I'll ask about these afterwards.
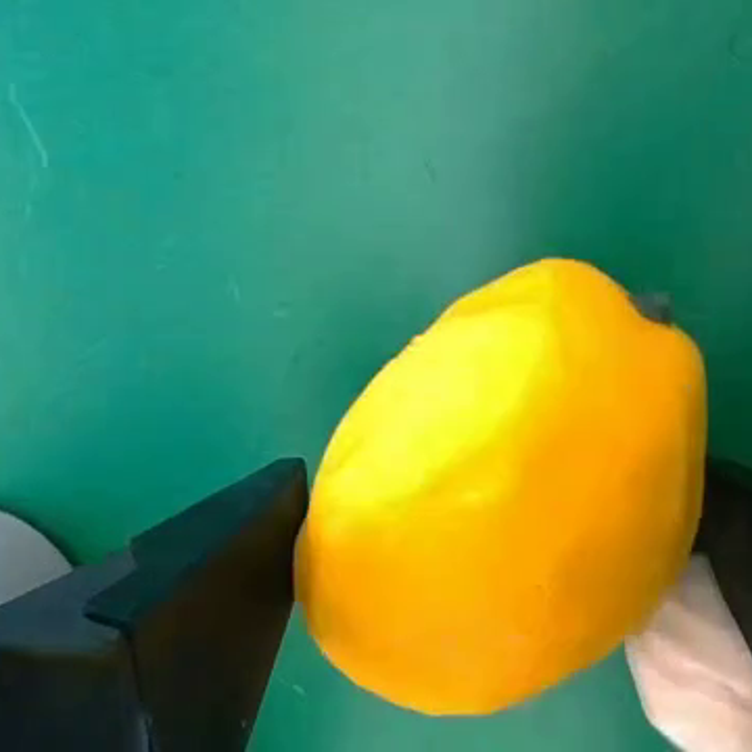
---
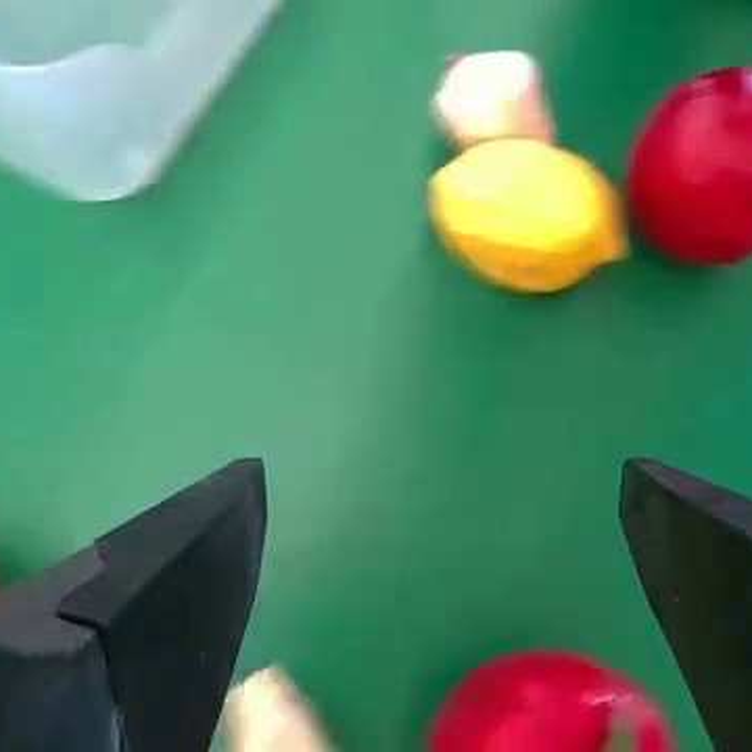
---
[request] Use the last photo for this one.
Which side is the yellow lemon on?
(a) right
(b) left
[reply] (a) right
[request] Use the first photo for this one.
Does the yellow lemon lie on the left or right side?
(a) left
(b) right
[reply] (b) right
